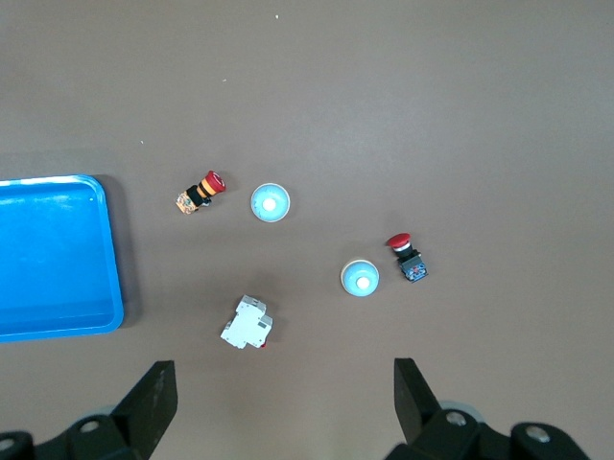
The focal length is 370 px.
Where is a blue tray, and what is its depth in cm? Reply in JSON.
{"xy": [59, 270], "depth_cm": 62.6}
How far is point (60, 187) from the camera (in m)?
0.591
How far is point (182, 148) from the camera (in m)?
0.605
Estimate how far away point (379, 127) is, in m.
0.608
